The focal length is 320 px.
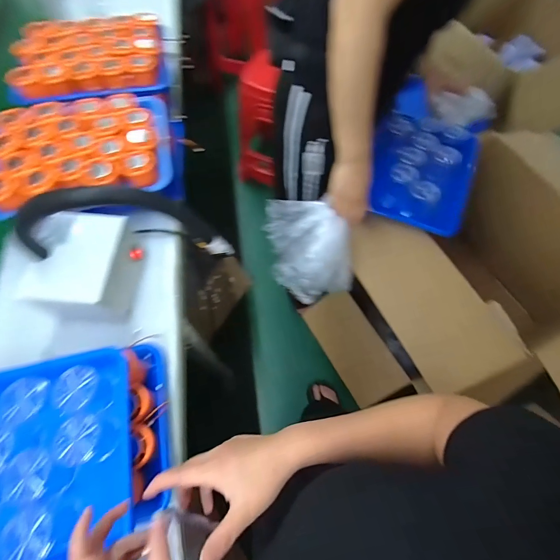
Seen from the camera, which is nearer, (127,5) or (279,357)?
(127,5)

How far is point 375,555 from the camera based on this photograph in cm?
21.9

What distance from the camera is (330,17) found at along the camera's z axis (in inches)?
19.16

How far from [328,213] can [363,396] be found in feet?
1.996

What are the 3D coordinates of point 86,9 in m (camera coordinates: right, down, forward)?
(-0.562, -0.787, 0.923)

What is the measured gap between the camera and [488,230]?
3.428ft

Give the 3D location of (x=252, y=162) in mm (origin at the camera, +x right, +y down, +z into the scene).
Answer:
(-125, -542, 1466)

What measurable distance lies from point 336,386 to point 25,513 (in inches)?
40.34

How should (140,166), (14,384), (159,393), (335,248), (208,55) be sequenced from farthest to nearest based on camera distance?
1. (208,55)
2. (335,248)
3. (140,166)
4. (159,393)
5. (14,384)

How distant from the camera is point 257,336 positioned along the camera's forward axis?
4.335 ft

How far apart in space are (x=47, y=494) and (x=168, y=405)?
0.568 ft

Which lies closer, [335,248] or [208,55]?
[335,248]

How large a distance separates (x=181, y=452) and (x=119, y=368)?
0.181m

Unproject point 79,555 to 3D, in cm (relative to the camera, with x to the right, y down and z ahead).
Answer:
(-16.0, 21.9, 25.3)

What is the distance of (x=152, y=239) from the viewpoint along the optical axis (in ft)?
1.997

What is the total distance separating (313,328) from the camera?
1.038 meters

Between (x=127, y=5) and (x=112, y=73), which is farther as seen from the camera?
(x=127, y=5)

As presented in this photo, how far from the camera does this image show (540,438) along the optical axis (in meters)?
0.200

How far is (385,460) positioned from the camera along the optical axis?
0.305 m

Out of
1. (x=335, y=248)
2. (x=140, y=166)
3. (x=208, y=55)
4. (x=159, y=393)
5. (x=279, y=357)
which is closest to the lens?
(x=159, y=393)

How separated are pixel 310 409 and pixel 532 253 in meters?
0.864

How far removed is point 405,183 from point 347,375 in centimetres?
59.7

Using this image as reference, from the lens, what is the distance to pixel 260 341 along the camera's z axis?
1.321m
